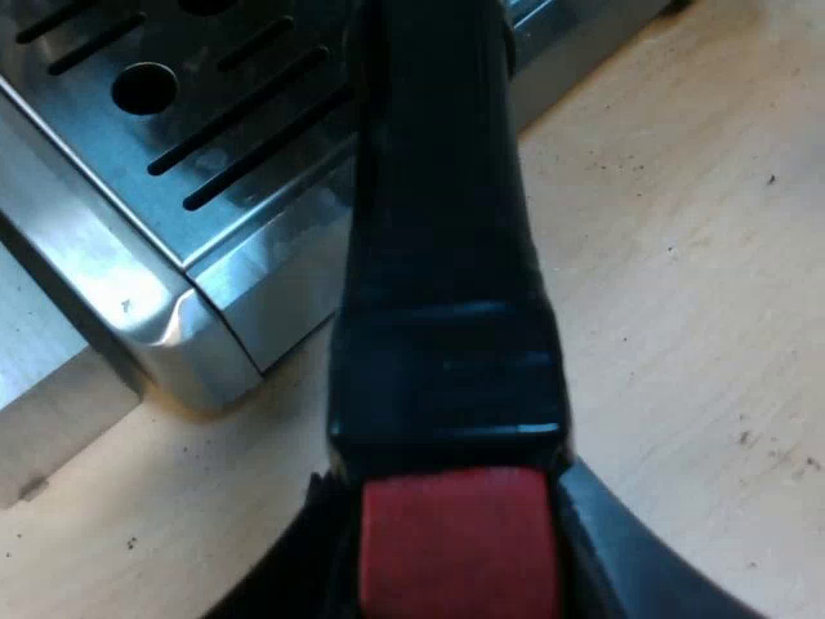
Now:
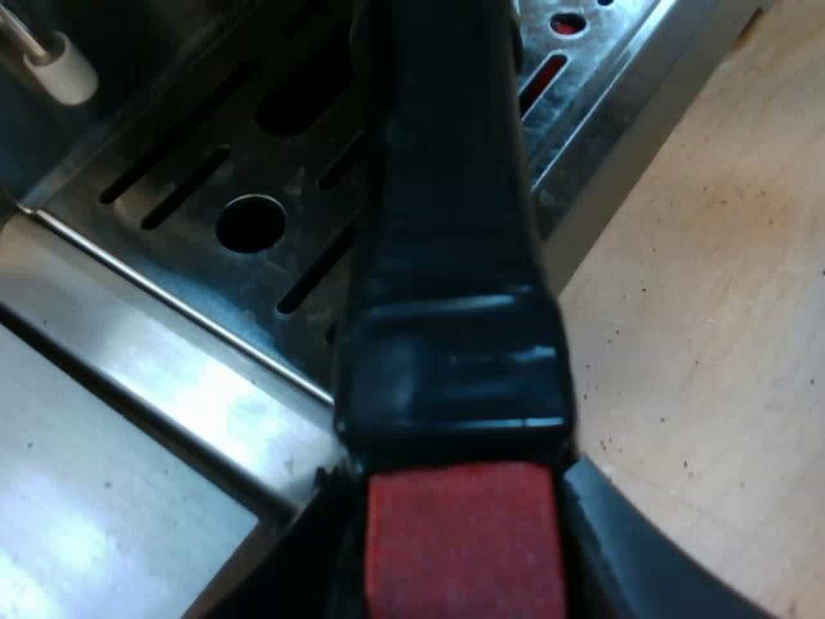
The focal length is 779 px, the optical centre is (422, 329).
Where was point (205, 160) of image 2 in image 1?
[120, 21]
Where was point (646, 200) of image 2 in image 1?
[535, 151]
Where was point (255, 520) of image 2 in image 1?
[85, 343]
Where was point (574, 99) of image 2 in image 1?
hidden
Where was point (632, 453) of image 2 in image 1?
hidden
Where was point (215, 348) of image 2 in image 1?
[83, 191]
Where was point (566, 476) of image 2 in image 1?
on the gripper
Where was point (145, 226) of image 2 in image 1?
[51, 71]
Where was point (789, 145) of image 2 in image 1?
[678, 129]
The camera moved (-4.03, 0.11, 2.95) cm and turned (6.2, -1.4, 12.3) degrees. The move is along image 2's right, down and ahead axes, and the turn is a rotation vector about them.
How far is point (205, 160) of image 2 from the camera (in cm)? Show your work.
Same point in image 1: (120, 21)
Lens distortion: small
Without the rotation = (120, 21) rotated by (-6.2, 1.4, -12.3) degrees = (103, 182)
Disparity in x = 103 − 205 = -102 px
Pixels from centre = 103 − 422 = -319 px
Depth = (focal length × move right − pixels from centre × move ahead) ÷ disparity = (779 × (-4.03) − (-319) × 2.95) ÷ (-102) = (-3139.37 − (-941.05)) ÷ (-102) = -2198.32 ÷ (-102) = 21.6 cm
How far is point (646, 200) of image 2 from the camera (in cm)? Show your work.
Same point in image 1: (535, 151)
Lens distortion: small
Without the rotation = (535, 151) rotated by (-6.2, 1.4, -12.3) degrees = (521, 215)
Disparity in x = 521 − 646 = -125 px
Pixels from centre = 521 − 422 = 99 px
Depth = (focal length × move right − pixels from centre × move ahead) ÷ disparity = (779 × (-4.03) − 99 × 2.95) ÷ (-125) = (-3139.37 − 292.05) ÷ (-125) = -3431.42 ÷ (-125) = 27.5 cm
